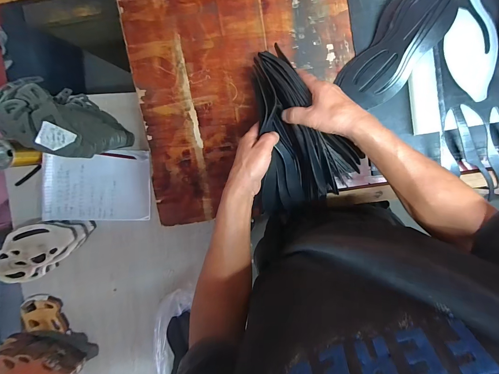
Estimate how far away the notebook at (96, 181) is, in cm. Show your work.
Edge pixels: (42, 185), (151, 185)
Actual size ≈ 29.2 cm
Apparent size = 151 - 42 = 109 px
Focal length ≈ 260 px
Depth = focal length · actual size / apparent size = 260 · 29.2 / 109 = 69.7 cm
